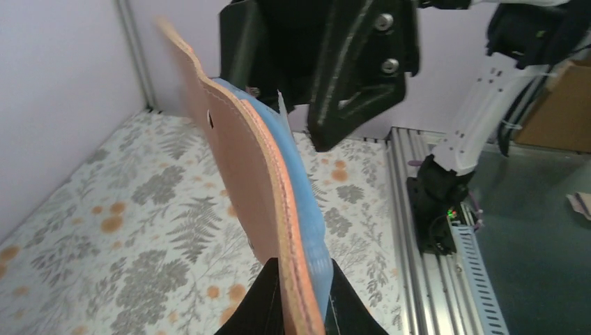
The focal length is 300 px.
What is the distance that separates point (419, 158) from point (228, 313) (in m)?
0.580

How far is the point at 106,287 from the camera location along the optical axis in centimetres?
48.6

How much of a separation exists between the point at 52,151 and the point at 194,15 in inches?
17.42

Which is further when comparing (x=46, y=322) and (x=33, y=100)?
(x=33, y=100)

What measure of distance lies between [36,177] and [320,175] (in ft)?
1.895

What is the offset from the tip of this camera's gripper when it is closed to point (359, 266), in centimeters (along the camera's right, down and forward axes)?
(11.1, 14.6, 44.7)

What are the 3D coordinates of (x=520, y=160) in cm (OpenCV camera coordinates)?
(59.5, -1.7, 79.5)

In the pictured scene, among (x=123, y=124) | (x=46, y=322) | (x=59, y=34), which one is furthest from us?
(x=123, y=124)

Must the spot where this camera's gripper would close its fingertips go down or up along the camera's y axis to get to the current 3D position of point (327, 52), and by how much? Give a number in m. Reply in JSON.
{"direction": "up", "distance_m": 0.078}

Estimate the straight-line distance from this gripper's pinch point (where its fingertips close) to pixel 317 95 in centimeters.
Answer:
6.2

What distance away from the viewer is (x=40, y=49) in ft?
1.810

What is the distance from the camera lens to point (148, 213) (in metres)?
0.600

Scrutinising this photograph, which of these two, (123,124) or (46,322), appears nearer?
(46,322)

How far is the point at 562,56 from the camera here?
1.220 ft

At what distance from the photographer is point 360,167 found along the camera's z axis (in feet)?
2.423

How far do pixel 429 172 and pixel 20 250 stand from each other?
2.434 ft

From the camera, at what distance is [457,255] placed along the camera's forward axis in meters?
0.567

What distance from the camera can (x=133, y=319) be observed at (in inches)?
17.79

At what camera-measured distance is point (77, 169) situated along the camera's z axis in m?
0.673

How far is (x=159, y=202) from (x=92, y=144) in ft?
0.849

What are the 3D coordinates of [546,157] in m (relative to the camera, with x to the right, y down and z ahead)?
(0.676, -0.025, 0.809)

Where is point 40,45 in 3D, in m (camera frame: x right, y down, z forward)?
(-0.472, -0.222, 0.550)

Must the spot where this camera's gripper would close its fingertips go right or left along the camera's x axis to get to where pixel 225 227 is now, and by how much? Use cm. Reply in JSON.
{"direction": "left", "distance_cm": 14.1}

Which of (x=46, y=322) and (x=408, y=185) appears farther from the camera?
(x=408, y=185)

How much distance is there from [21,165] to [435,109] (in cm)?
94.3

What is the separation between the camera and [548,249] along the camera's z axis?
23.14 inches

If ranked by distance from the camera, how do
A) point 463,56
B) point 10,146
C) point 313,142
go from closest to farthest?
1. point 313,142
2. point 10,146
3. point 463,56
